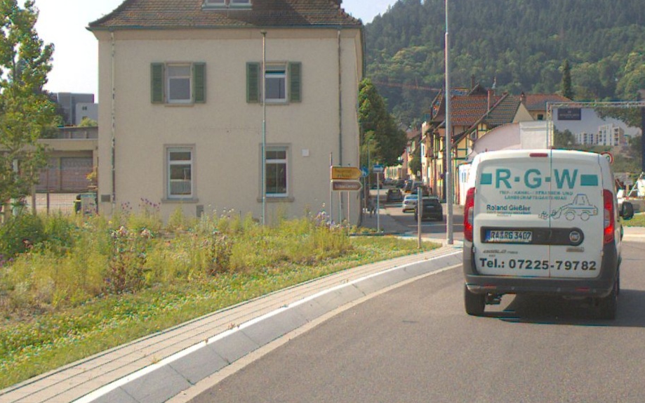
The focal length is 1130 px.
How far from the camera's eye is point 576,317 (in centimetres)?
1267

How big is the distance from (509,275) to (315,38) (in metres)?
38.7

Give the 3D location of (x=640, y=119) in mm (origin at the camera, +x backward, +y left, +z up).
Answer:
(-54570, -15566, 3814)

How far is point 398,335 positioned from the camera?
36.9ft

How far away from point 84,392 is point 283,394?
1.47 meters

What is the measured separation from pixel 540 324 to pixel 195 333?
3994mm

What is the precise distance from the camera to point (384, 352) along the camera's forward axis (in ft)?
33.1

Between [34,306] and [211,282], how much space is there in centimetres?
365

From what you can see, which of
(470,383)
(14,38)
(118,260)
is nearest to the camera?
(470,383)

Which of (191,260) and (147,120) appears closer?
(191,260)

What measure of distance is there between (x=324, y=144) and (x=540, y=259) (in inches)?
1508

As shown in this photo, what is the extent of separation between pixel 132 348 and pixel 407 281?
8416 millimetres

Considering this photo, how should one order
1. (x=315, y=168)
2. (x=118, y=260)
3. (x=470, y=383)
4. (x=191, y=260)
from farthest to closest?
(x=315, y=168) → (x=191, y=260) → (x=118, y=260) → (x=470, y=383)

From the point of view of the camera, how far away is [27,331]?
1141cm

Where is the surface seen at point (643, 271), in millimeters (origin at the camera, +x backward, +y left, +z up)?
(-19983, -5731, -1189)

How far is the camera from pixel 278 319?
38.1ft

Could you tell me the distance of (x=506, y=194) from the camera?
40.3ft

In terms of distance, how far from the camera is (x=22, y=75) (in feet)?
84.8

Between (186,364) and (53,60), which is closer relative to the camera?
(186,364)

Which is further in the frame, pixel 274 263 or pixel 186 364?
pixel 274 263

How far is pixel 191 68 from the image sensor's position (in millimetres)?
50567

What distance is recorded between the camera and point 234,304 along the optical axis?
1291 centimetres

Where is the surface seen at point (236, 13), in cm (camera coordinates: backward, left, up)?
(-5048, 378, 796)
